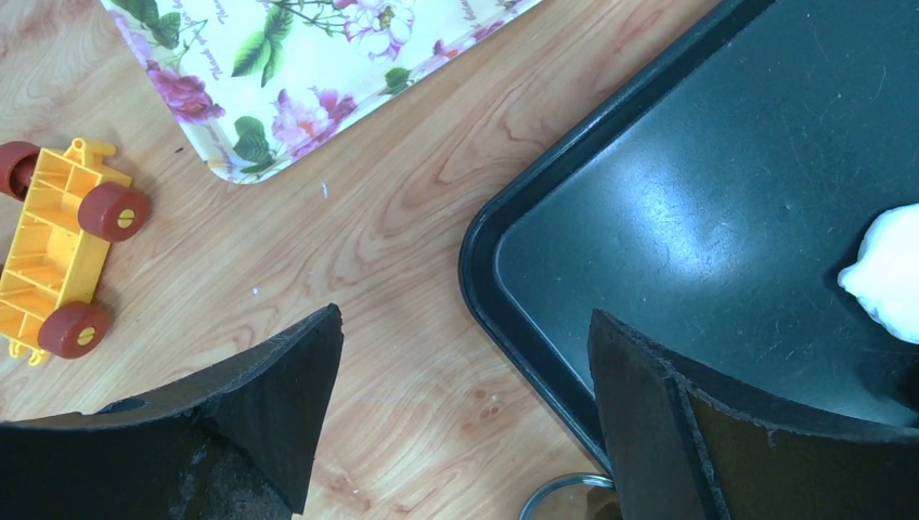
- What is the forward (approach-axis) distance from the jaw tips to the yellow toy cart at 60,255?
- 2.8 inches
- distance left right from fingers to the yellow toy cart at 60,255?
- Left: 8.2 inches
